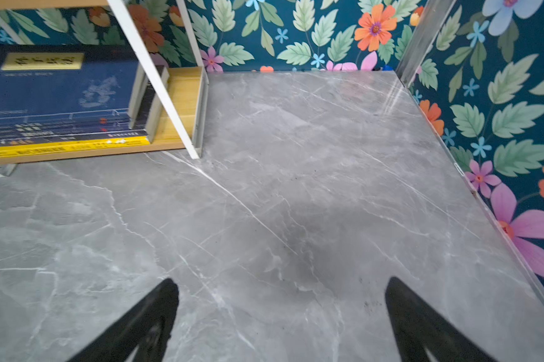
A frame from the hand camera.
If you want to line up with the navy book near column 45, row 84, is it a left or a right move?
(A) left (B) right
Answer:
(A) left
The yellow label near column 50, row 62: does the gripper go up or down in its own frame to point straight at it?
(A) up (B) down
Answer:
(A) up
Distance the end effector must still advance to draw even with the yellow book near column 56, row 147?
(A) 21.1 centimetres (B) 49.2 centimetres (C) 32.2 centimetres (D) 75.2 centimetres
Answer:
(A) 21.1 centimetres
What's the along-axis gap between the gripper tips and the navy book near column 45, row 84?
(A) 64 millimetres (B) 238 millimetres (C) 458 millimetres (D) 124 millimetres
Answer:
(B) 238 millimetres
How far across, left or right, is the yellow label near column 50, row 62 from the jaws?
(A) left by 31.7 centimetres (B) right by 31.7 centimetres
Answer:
(A) left by 31.7 centimetres
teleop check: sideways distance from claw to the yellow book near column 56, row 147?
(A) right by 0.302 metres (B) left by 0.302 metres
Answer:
(B) left by 0.302 metres
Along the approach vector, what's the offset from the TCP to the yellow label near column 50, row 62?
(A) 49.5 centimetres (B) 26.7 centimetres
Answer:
(B) 26.7 centimetres
